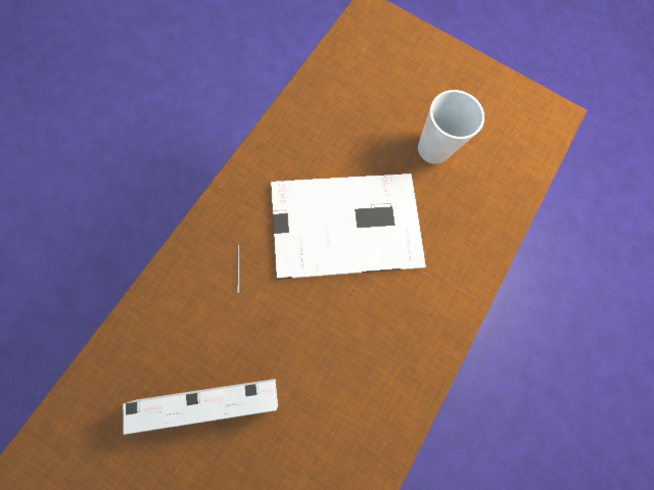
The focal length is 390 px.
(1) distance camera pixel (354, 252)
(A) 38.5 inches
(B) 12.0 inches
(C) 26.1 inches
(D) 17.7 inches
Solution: (C)
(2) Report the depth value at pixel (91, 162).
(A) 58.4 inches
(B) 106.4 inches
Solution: (A)
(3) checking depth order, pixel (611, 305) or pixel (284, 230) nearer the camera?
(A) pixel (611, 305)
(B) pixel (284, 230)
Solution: (B)
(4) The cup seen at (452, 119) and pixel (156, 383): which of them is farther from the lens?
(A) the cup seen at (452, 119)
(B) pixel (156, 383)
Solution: (A)
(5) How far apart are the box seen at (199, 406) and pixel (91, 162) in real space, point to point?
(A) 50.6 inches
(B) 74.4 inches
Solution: (A)
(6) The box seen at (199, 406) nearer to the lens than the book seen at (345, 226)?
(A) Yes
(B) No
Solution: (A)
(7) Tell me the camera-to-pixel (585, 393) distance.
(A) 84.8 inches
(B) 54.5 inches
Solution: (B)
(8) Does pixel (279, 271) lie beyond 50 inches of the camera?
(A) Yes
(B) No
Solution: (B)
